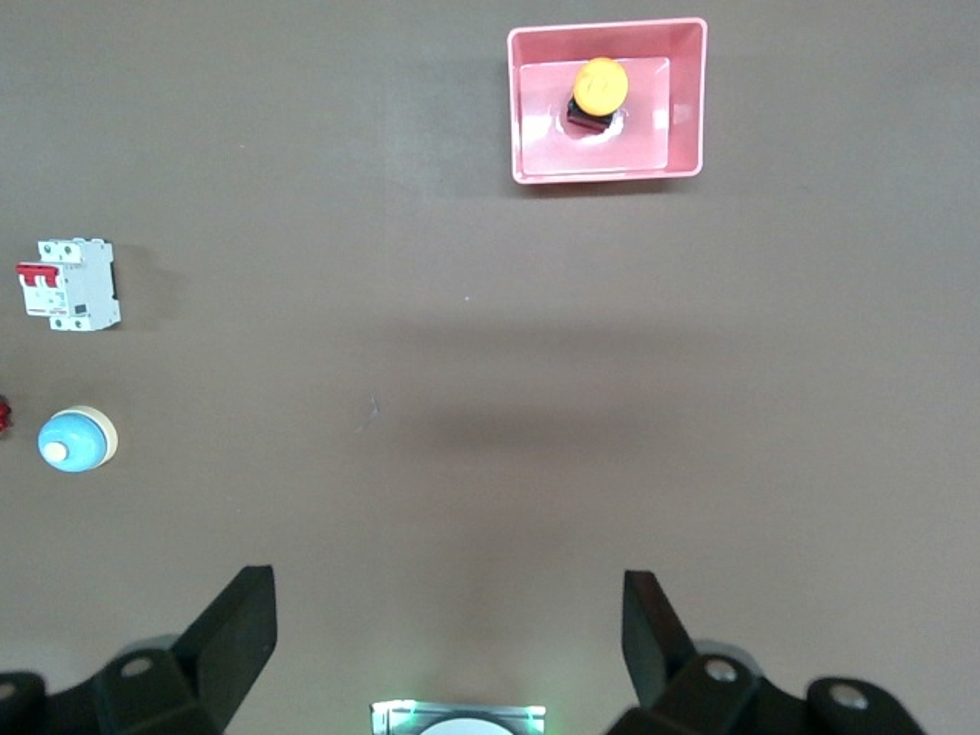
nearest pick (the pink tray at x=651, y=141, the yellow button at x=601, y=88): The yellow button.
gripper opening for the yellow button at x=601, y=88: 1.5 inches.
